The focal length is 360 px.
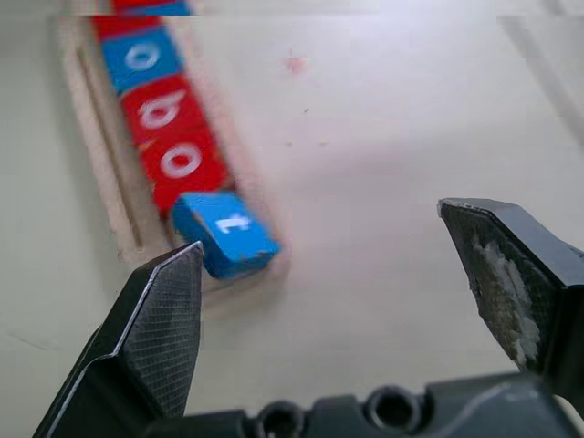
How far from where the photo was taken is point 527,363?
69 millimetres

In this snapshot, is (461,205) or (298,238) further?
(298,238)

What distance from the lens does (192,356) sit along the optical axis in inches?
3.30

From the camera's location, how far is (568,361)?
63mm

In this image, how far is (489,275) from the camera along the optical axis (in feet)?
0.262

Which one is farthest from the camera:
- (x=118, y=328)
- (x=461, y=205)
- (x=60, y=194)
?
(x=60, y=194)

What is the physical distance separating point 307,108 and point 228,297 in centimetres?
8.6

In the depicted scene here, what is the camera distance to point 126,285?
0.074m

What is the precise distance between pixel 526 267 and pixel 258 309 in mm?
80

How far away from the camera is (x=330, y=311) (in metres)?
0.126

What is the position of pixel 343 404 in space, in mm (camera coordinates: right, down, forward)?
(9, 29, 57)

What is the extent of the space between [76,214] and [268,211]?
67 millimetres

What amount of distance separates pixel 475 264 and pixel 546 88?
146 mm

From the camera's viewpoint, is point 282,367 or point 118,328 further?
point 282,367

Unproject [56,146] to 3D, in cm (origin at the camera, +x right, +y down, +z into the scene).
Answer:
(-8.5, -2.7, 13.1)

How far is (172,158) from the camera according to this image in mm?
130

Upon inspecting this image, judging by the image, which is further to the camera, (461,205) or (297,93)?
(297,93)

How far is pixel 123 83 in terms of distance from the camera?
0.451 ft

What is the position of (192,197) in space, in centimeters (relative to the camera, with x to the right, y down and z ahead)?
(-3.0, -0.7, 11.3)

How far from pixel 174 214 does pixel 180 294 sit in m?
0.038

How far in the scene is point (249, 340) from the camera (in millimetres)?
117

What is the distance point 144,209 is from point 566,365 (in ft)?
0.403

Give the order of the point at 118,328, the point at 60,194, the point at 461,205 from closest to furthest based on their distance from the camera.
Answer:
the point at 118,328, the point at 461,205, the point at 60,194
